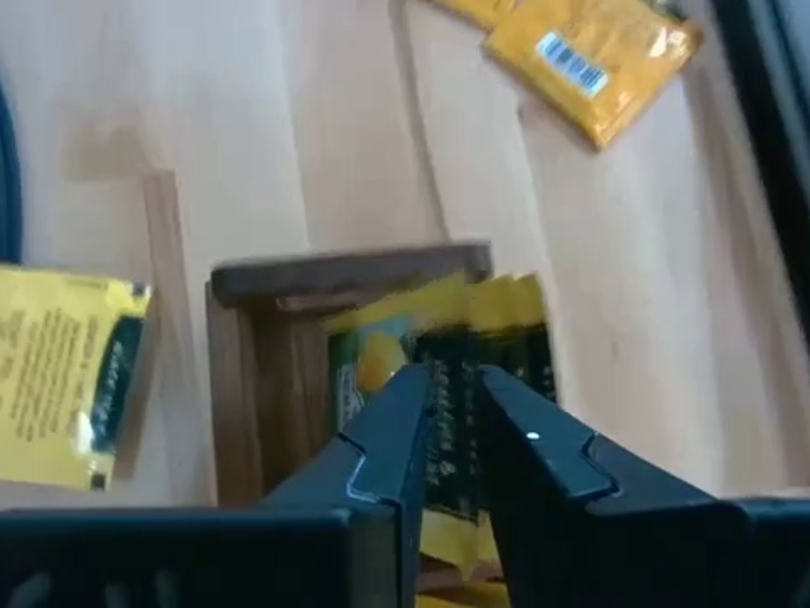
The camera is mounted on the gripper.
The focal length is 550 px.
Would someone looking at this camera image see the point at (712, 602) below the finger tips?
yes
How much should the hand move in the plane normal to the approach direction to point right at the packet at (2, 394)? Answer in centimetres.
left: 13.4 and down: 3.0
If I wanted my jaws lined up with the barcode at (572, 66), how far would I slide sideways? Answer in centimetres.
right: 5.5
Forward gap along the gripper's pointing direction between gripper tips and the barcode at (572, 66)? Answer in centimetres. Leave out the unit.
14.0
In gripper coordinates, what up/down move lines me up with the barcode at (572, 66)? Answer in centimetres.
up: 6.6
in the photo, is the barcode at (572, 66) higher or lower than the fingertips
higher
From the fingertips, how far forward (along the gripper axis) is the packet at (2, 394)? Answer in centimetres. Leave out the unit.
5.0
